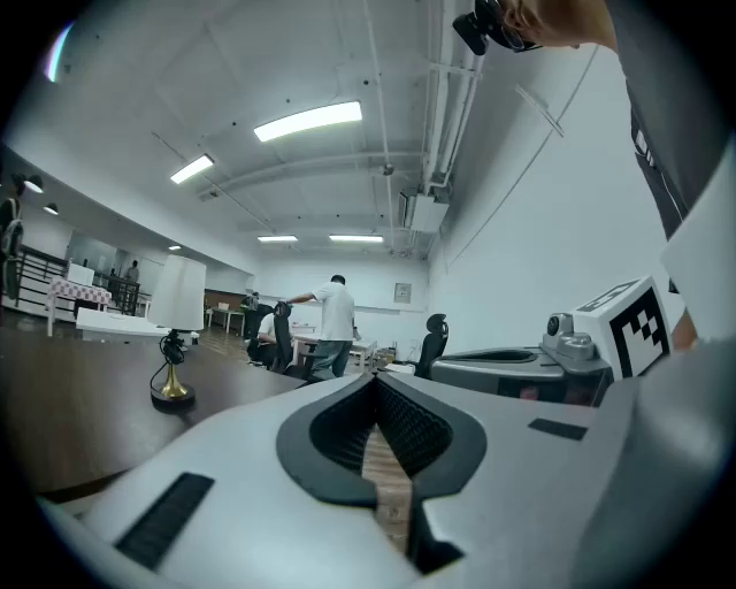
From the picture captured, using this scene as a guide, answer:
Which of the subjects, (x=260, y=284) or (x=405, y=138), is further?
(x=260, y=284)

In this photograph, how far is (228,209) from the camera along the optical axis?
10.703 feet

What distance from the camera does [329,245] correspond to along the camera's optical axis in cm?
467.8

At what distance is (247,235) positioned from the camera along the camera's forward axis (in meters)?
4.251

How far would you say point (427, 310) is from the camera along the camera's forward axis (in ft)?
14.449

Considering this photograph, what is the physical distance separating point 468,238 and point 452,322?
1229 mm

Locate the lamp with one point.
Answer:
(175, 339)

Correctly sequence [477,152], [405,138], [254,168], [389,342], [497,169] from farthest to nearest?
[389,342]
[254,168]
[405,138]
[477,152]
[497,169]

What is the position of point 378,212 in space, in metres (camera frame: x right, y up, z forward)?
(0.184, 1.655, 3.402)

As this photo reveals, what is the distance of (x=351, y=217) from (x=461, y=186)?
7.778ft

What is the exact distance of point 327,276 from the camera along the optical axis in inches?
186.36

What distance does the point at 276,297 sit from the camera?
4.729 metres

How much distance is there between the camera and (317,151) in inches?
82.57

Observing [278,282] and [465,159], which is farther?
[278,282]

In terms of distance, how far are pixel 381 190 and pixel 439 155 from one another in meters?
1.454

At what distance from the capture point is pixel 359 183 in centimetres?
267.8

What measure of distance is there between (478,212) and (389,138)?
1.489 m

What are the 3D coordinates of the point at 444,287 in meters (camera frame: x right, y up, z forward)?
(1.352, 0.092, 3.008)
